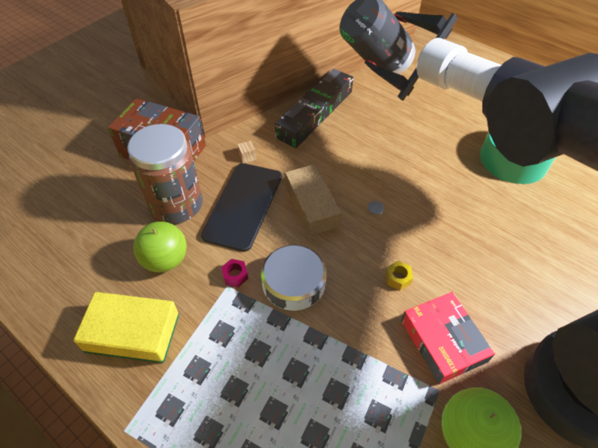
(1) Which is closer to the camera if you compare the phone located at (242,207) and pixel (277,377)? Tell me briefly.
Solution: Pixel (277,377).
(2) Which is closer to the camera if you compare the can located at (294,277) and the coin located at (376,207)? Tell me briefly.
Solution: The can.
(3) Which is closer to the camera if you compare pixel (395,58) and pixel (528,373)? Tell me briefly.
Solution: Pixel (528,373).
